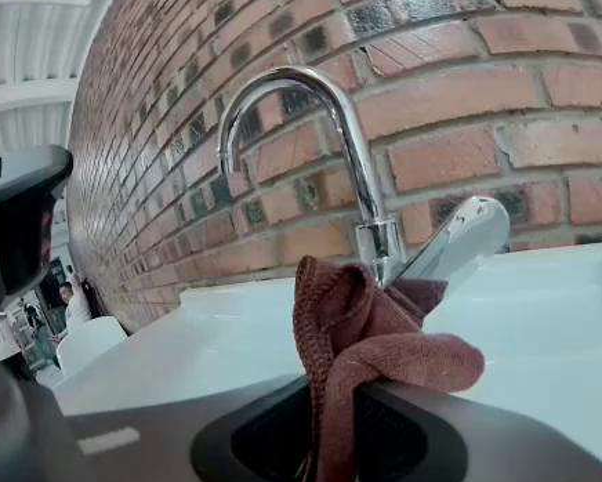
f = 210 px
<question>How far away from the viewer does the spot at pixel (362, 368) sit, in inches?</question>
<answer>About 3.3in from the camera.</answer>
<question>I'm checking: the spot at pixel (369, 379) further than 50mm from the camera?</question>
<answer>Yes</answer>
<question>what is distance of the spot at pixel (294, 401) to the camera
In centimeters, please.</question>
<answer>Roughly 7.4cm from the viewpoint.</answer>
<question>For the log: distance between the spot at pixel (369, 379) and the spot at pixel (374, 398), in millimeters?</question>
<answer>Roughly 17mm.</answer>
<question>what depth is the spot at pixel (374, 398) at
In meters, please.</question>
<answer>About 0.065m.</answer>
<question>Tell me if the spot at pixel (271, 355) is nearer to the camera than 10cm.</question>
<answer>No</answer>
